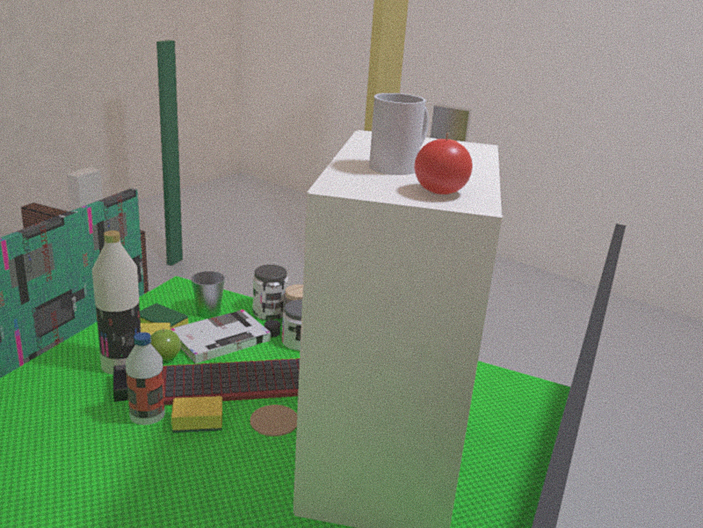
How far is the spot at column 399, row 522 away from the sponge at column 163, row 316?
Measured in 3D, the distance from the spot at column 399, row 522 to the sponge at column 163, row 316 is 83 cm.
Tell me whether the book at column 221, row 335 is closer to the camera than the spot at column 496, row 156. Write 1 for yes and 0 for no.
0
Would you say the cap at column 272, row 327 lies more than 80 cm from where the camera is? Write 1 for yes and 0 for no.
1
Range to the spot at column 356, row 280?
Along the camera's viewing axis, the spot at column 356, row 280 is 95 cm out.
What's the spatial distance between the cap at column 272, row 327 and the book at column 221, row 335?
distance from the cap at column 272, row 327 to the book at column 221, row 335 is roughly 13 cm
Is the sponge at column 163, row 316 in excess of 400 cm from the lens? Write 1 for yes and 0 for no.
0
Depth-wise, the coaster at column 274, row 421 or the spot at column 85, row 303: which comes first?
Out of the coaster at column 274, row 421 and the spot at column 85, row 303, closest to the camera is the coaster at column 274, row 421.
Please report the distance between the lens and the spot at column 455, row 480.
From the lens, the spot at column 455, row 480 is about 105 cm away.
